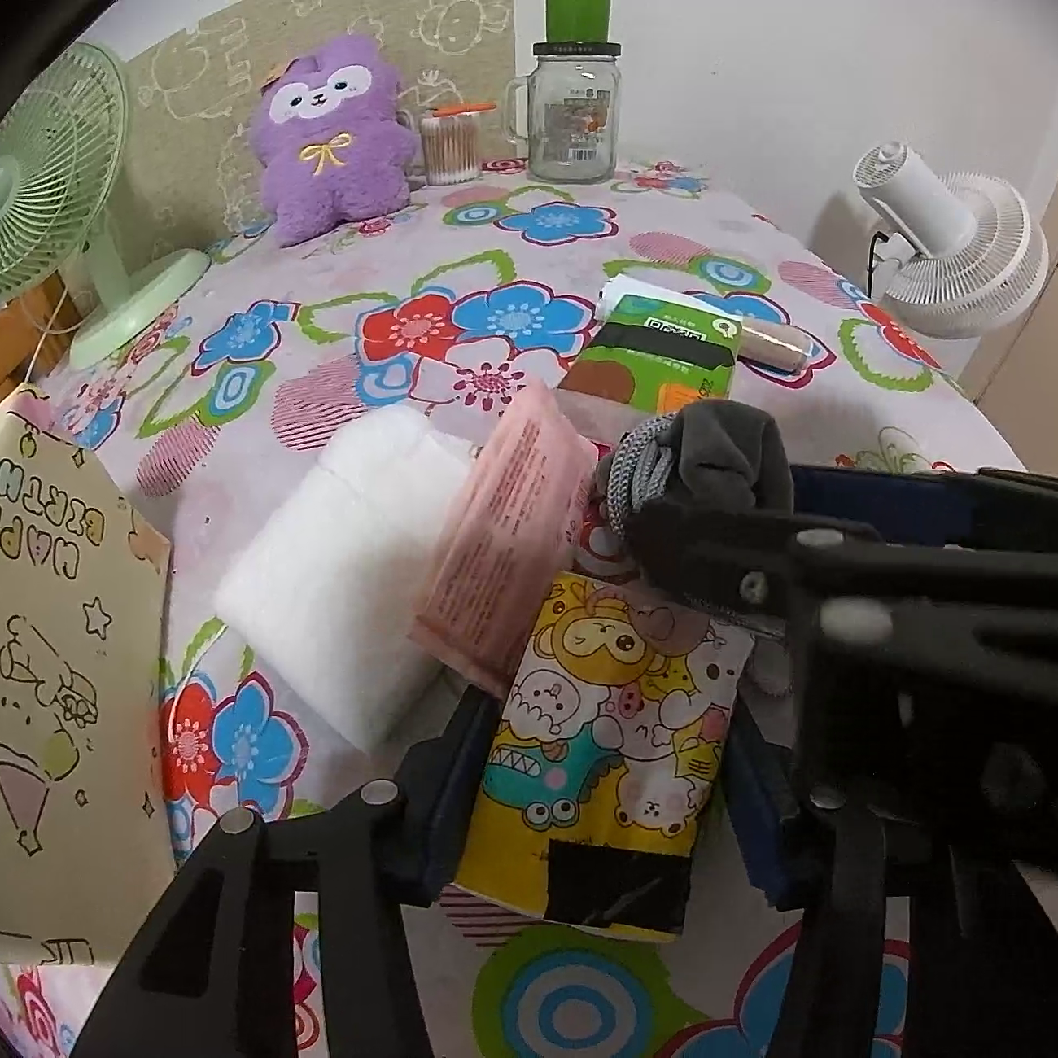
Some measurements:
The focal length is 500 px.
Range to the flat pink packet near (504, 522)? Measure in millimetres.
129mm
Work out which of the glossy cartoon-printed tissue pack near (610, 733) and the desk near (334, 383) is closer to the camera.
the glossy cartoon-printed tissue pack
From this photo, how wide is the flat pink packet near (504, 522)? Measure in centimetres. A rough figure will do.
3cm
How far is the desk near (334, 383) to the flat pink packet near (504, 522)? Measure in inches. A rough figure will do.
5in
